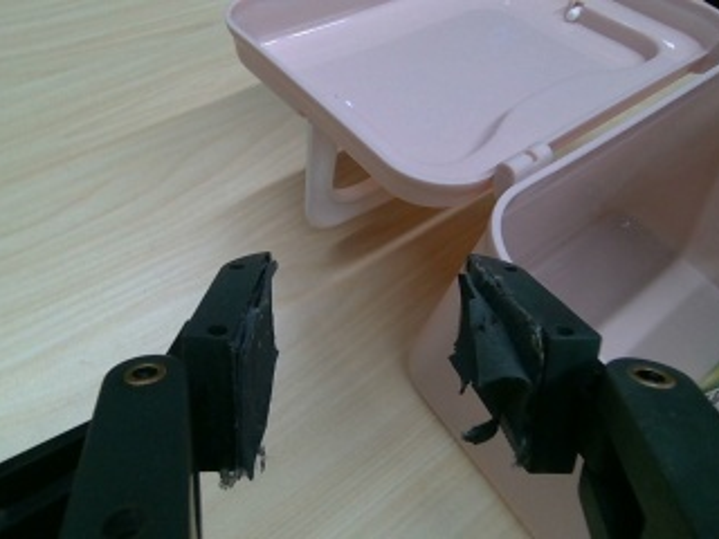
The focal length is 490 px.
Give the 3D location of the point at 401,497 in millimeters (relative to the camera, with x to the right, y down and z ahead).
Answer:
(19, 107, 229)

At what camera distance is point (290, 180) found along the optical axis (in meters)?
0.311

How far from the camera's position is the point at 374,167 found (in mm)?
180

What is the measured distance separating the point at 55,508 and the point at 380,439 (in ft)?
0.636

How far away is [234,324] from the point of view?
0.254 ft

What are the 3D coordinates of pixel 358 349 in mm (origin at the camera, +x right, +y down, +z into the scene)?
(-1, 43, 262)

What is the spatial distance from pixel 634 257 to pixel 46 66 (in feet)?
1.373

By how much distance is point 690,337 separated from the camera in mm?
299

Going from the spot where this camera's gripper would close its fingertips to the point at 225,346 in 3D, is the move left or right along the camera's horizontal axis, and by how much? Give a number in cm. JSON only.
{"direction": "left", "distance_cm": 2.3}

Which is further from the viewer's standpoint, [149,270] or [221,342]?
[149,270]

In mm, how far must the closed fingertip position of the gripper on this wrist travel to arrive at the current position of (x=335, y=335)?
154

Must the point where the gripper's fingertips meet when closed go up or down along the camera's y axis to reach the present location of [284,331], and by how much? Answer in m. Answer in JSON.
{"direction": "down", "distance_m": 0.027}

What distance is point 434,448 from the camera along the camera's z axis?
0.799ft

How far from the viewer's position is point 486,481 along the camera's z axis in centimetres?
24.0

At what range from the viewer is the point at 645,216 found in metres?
0.333

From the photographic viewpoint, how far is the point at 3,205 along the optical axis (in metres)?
0.266

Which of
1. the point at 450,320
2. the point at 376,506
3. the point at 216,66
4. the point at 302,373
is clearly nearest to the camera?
the point at 450,320

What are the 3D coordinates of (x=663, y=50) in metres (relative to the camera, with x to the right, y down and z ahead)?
(0.155, -0.112, 0.258)

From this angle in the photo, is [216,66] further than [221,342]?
Yes

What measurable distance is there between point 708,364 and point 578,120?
18.6 centimetres

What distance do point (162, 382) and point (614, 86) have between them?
0.786 feet

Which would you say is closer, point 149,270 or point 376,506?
point 376,506

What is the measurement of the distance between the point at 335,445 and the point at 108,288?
14.6cm

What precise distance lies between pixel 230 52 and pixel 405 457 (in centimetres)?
30.9

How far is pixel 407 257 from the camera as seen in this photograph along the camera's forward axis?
0.297 m

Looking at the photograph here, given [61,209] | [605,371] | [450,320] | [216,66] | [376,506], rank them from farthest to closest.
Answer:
[216,66] → [61,209] → [376,506] → [450,320] → [605,371]

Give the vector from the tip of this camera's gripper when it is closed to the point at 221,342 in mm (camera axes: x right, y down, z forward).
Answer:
(-24, 5, -40)
